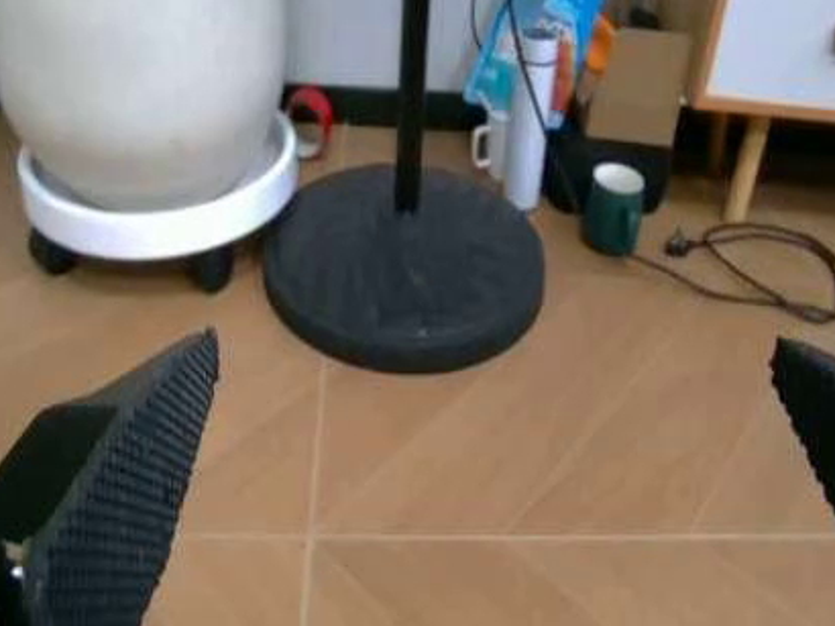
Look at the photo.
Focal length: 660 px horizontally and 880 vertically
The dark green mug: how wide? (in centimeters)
8.1 cm
